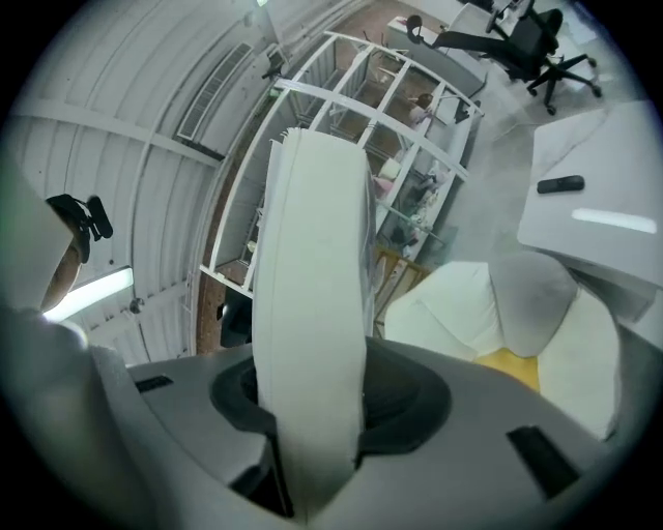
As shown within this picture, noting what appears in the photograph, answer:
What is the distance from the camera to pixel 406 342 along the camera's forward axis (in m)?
0.531

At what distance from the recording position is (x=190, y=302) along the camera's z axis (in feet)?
7.057

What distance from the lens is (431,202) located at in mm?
1276

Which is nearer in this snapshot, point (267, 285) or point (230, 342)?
point (267, 285)

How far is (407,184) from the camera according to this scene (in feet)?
5.534

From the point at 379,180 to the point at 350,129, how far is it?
1.004 metres

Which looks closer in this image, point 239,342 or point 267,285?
point 267,285

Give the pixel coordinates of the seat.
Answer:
[487, 300]

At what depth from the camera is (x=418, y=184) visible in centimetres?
161.0

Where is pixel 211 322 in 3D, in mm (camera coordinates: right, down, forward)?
(-2250, 1094, 2390)

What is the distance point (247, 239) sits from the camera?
190.1 cm

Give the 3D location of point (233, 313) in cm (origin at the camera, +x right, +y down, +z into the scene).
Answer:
(-124.9, 62.3, 173.3)

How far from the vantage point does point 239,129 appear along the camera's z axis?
1.481 m

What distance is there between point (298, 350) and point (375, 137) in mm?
2290

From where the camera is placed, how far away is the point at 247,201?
1.479 meters

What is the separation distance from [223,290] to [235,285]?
1.132m

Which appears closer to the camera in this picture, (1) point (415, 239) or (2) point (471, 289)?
(2) point (471, 289)
